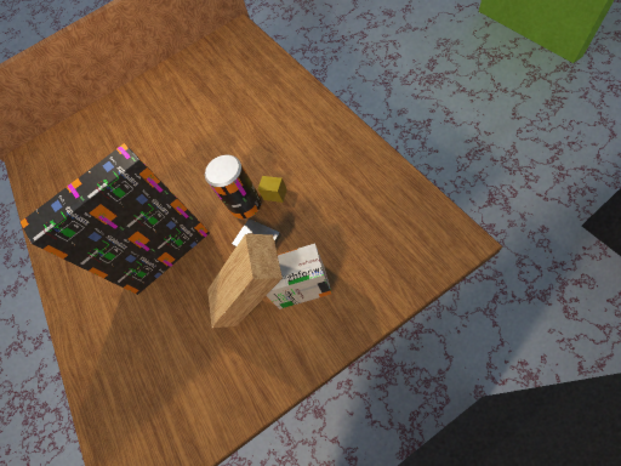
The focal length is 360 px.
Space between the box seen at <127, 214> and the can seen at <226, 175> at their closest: 2.2 inches
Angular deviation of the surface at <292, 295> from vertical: 0 deg
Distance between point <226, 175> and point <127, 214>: 6.4 inches
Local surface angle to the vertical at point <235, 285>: 40 deg
